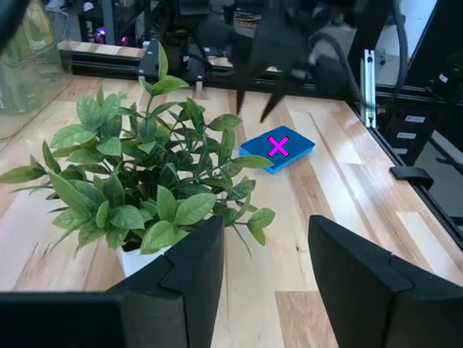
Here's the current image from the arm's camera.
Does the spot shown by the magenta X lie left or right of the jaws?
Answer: right
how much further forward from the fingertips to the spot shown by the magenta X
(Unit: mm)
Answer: about 344 millimetres
